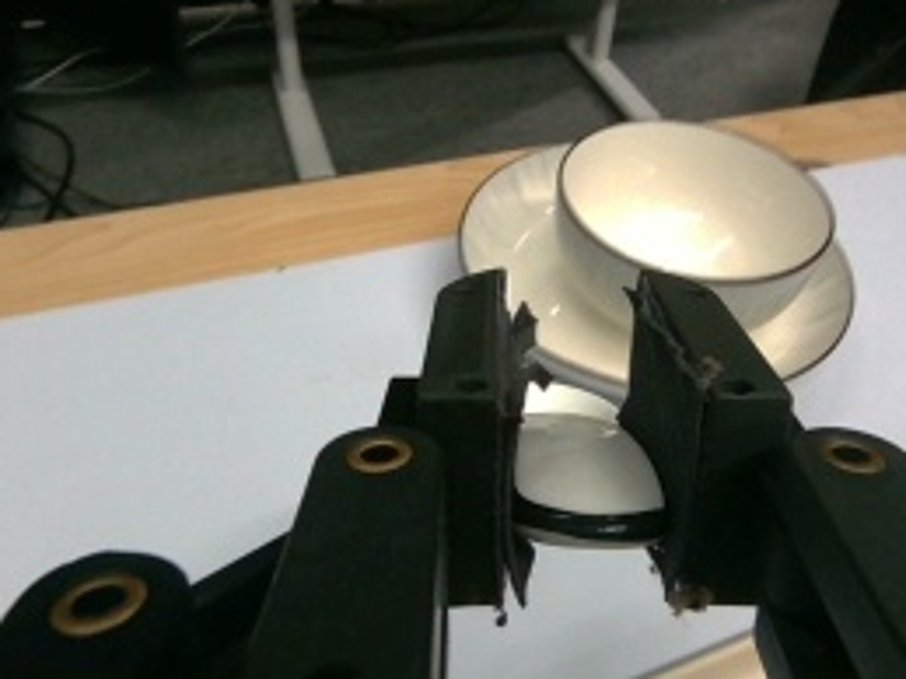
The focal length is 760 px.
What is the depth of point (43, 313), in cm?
34.0
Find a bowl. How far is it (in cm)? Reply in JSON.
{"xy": [687, 201], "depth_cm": 36.1}
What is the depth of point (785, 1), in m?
2.351
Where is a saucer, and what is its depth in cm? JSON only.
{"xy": [508, 229], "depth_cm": 37.9}
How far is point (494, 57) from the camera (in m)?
1.943
